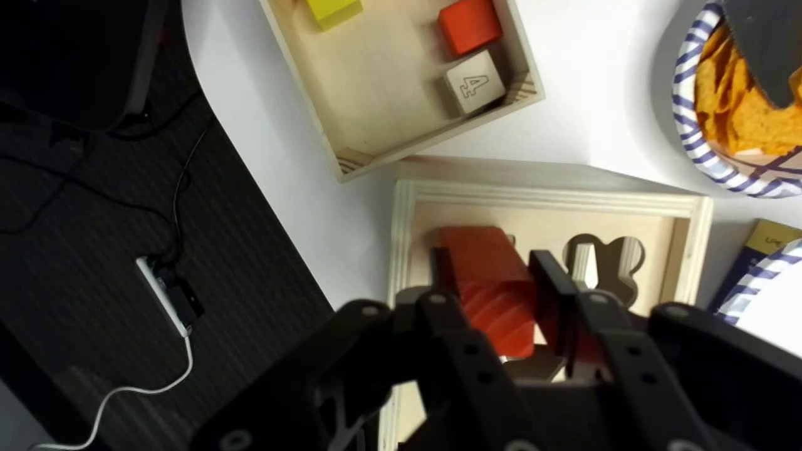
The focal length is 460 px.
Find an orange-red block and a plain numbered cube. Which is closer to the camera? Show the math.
Orange-red block: pixel (492, 257), depth: about 17.3 cm
Plain numbered cube: pixel (475, 82), depth: about 29.3 cm
Comparison: 17.3 < 29.3
Closer to the camera: orange-red block
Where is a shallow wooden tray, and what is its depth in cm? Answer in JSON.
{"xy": [382, 160], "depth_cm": 27.7}
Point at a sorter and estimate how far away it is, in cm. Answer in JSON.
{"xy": [551, 199], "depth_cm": 20.2}
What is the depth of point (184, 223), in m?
1.169
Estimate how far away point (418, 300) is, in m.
0.127
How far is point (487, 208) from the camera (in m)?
0.207
